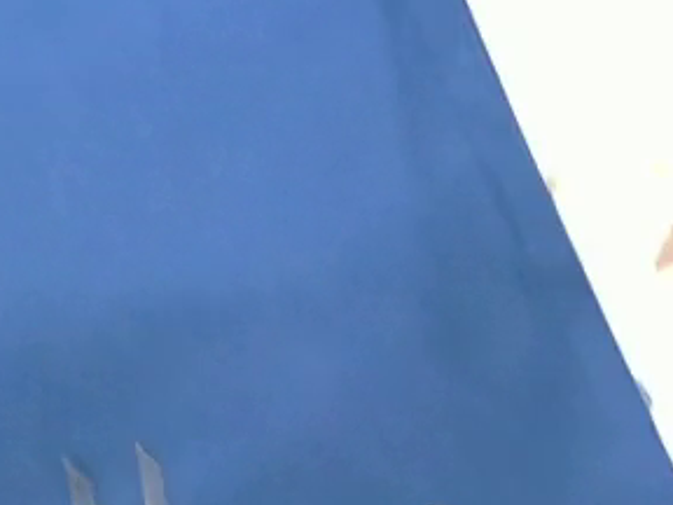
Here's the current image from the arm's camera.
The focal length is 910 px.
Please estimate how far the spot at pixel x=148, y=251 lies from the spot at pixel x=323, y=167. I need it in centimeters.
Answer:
5.7 centimeters
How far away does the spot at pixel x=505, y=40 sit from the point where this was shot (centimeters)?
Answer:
30.1 centimeters
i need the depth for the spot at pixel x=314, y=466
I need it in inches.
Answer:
10.5 inches
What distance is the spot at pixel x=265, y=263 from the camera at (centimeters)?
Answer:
26.5 centimeters
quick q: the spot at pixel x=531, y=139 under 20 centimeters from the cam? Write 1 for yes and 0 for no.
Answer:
0
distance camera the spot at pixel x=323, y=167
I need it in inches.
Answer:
10.7 inches
